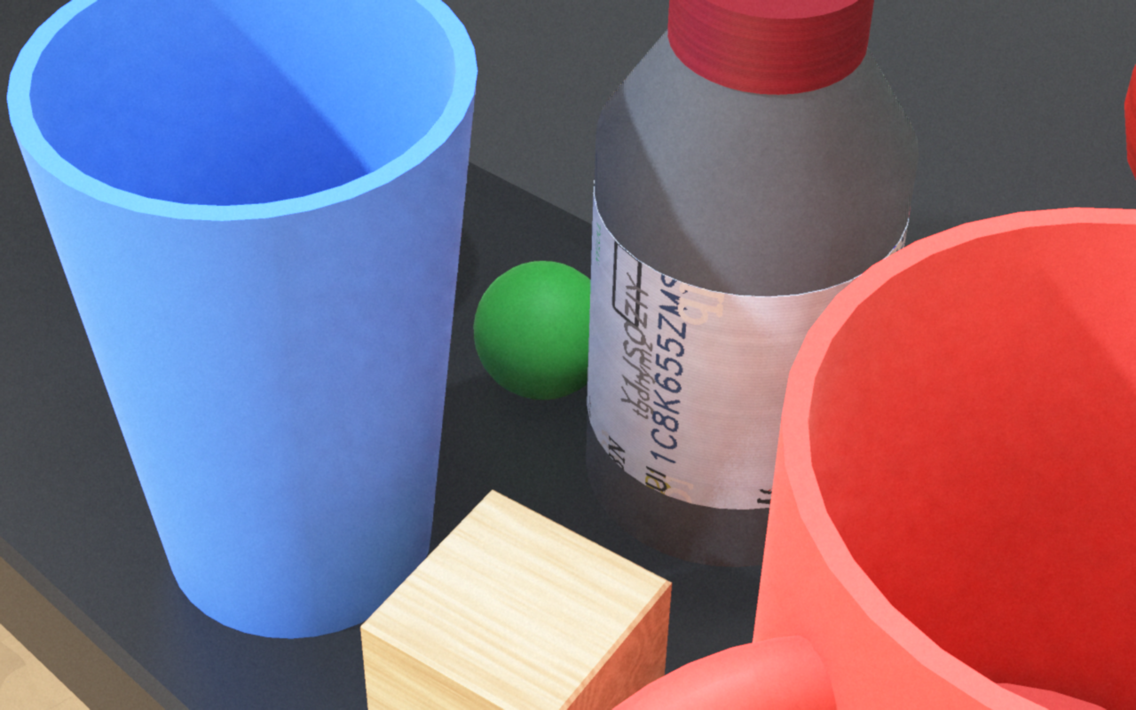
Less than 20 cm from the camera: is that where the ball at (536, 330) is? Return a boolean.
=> False
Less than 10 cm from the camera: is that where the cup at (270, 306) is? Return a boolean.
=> False
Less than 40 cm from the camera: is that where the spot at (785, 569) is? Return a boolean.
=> True
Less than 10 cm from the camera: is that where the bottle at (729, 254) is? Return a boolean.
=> False
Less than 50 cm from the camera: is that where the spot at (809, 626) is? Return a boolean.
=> True
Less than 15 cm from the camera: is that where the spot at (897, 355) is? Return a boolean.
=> False
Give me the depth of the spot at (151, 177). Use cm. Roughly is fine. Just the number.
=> 31
